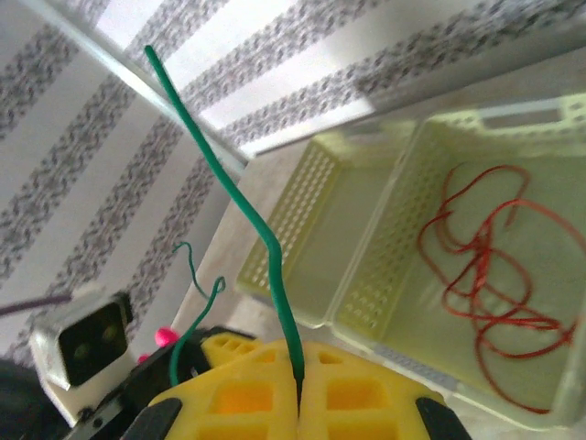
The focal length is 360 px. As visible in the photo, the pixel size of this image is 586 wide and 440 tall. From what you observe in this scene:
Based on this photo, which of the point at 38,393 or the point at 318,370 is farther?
the point at 38,393

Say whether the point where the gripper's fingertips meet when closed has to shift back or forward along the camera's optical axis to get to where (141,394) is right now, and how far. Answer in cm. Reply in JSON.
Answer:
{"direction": "forward", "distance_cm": 14.4}

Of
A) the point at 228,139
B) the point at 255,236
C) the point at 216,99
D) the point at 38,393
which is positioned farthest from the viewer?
the point at 228,139

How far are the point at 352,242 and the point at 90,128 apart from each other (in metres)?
0.61

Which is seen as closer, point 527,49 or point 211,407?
point 211,407

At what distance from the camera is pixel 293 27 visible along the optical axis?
59.2 cm

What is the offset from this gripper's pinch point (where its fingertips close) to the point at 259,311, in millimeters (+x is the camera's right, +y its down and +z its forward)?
(-57, 111, 512)

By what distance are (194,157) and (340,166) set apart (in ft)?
1.47

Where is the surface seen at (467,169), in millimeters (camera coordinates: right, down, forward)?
(225, -71, 462)

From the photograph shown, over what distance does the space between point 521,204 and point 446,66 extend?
0.28 meters

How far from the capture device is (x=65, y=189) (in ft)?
2.37

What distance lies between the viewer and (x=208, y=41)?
26.89 inches

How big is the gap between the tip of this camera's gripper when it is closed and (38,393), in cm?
25.2

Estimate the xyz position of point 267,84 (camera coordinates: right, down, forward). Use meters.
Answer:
(-0.052, -0.282, 0.730)

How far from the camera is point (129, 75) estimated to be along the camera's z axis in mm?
807

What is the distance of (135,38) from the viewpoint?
74.3cm

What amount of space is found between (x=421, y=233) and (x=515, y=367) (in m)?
0.18

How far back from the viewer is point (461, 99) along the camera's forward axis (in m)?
0.55

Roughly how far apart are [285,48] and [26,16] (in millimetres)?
519

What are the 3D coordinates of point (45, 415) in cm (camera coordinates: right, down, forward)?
(-17.5, 13.5, 25.1)

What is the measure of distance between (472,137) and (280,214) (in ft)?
0.97

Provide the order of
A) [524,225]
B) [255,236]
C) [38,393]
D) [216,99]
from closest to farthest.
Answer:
1. [38,393]
2. [524,225]
3. [255,236]
4. [216,99]

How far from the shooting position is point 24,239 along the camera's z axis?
671 mm

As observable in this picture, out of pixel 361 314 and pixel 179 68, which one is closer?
pixel 361 314

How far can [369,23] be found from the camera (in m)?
0.54

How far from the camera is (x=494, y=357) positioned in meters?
0.33

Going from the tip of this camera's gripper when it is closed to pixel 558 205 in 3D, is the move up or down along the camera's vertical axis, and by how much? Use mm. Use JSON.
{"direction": "up", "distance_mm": 54}
